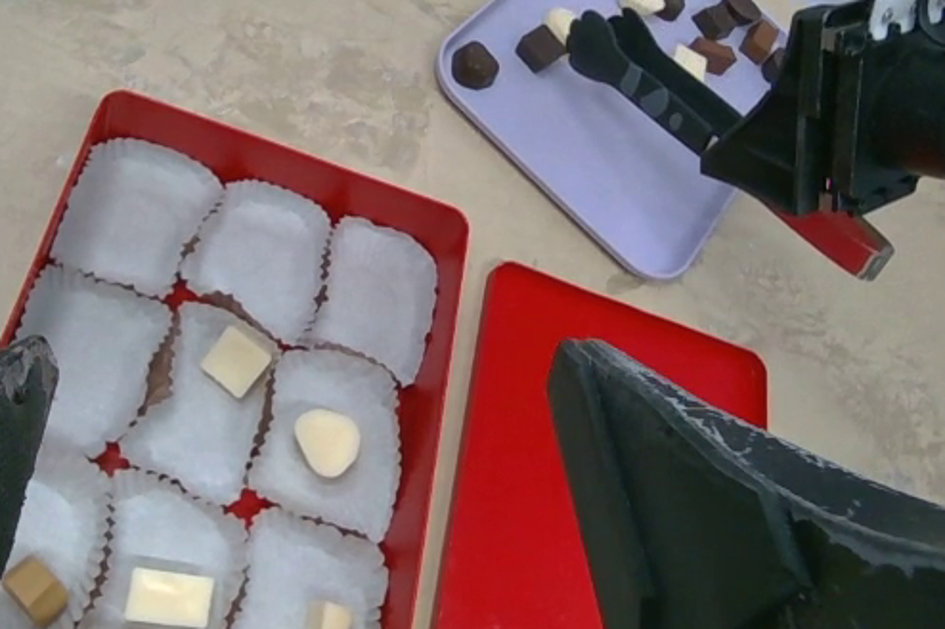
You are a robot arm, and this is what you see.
With fingertips that can travel 50 cm in a straight line, would the gripper manage to reach the red box near column 240, row 153?
(a) No
(b) Yes
-> b
Should the gripper translate right or left in the image frame to decrease separation from the red lid near column 515, row 607?
(a) left
(b) right
-> b
Which direction on screen, down or up, brings the red box near column 240, row 153 to the red lid near column 515, row 607?
(a) down
(b) up
-> a
